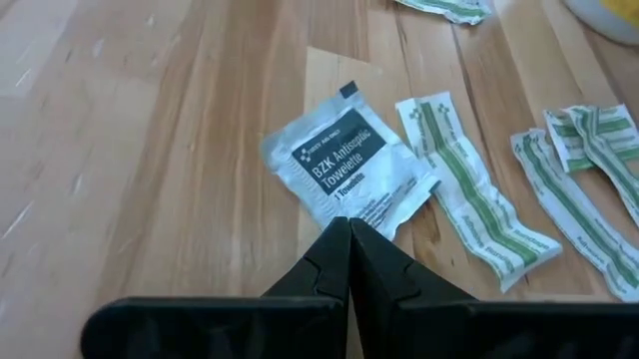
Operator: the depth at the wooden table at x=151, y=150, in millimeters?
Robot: 104
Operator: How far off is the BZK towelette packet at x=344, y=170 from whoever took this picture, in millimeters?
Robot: 122
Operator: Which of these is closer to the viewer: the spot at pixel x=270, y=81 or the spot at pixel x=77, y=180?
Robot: spot at pixel x=77, y=180
